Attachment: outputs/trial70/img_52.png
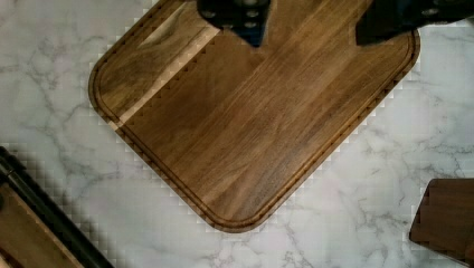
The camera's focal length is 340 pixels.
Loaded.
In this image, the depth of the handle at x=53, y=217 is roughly 375 millimetres.
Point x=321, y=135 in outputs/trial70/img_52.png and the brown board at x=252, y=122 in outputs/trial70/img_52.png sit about 93 millimetres from each other.
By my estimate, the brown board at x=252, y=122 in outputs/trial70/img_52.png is 459 millimetres from the camera.
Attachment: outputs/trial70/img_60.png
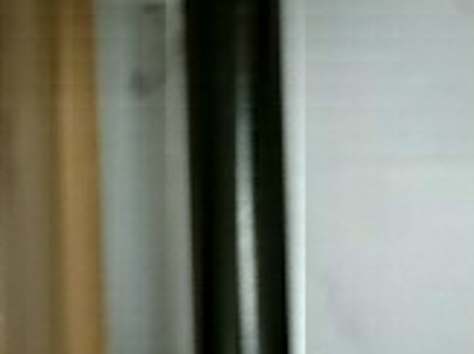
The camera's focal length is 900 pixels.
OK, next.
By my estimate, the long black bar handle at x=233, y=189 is 182 millimetres from the camera.
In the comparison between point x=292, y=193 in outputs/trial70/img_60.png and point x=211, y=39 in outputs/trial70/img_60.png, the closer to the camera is point x=211, y=39 in outputs/trial70/img_60.png.
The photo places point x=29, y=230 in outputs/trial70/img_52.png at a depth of 407 millimetres.
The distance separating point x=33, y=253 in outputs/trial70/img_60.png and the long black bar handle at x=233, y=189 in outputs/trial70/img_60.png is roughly 57 millimetres.
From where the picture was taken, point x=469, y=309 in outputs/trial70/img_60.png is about 275 millimetres away.
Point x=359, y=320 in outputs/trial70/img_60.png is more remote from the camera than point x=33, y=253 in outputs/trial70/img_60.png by 65 millimetres.
